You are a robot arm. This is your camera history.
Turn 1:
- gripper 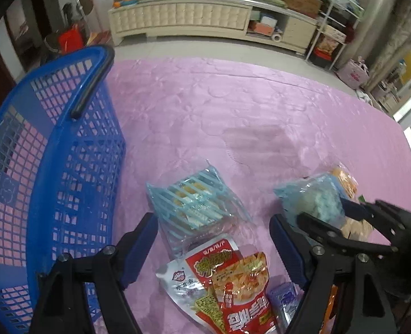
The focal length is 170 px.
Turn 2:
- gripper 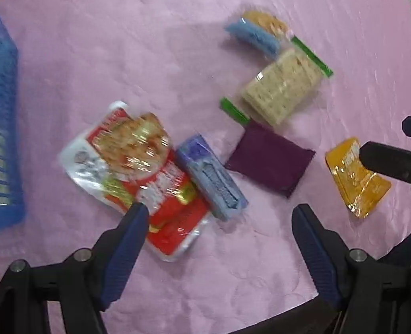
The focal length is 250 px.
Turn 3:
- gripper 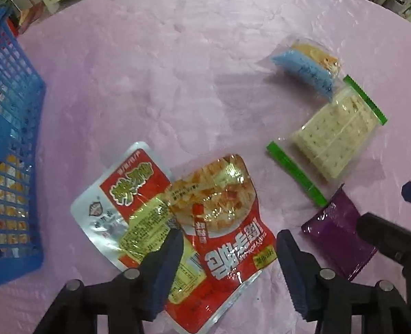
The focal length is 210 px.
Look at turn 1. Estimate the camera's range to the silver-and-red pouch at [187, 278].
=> 14.4cm.
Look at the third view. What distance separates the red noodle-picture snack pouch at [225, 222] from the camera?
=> 13.3cm.
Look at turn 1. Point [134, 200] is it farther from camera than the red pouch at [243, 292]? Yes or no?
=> Yes.
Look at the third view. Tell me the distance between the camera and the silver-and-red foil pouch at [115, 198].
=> 14.0cm.
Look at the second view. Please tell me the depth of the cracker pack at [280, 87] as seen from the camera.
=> 22.6cm.
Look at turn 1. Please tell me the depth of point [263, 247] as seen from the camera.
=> 17.1cm.
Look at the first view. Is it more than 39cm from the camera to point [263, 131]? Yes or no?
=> No.
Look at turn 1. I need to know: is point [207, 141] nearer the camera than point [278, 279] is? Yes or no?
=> No.
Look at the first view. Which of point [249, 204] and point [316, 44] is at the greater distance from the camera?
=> Point [316, 44].
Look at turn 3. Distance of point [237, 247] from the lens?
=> 13.3cm.
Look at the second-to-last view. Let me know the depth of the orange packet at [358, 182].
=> 23.1cm.
